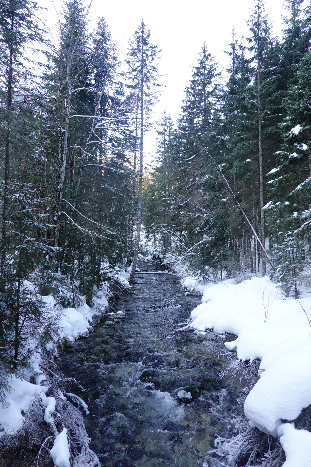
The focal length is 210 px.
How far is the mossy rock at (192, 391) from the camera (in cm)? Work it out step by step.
Edges: (185, 387), (196, 398)
Real span ≈ 35.6 cm
Span in the image = sqrt((196 - 185)^2 + (398 - 387)^2) = 16 px
Depth = focal length * real span / span in the image = 210 * 35.6 / 16 = 467.2 cm
